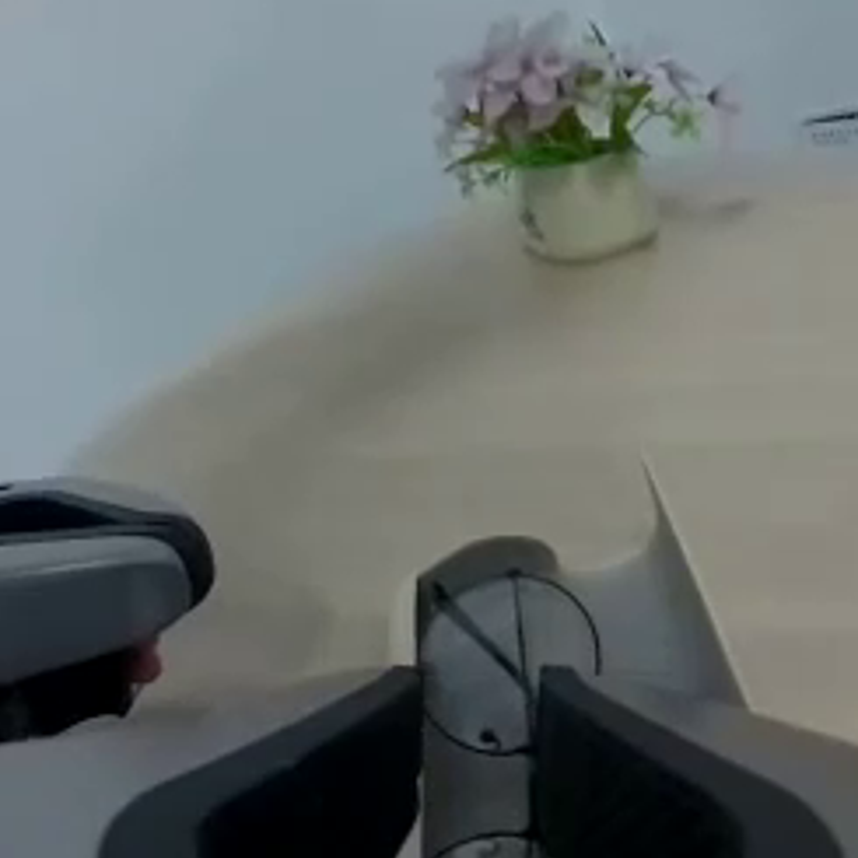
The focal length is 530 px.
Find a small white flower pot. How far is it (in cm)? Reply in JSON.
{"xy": [586, 208], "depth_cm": 39.4}
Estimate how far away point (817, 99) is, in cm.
88.0
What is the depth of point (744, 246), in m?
0.376
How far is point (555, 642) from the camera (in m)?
0.137
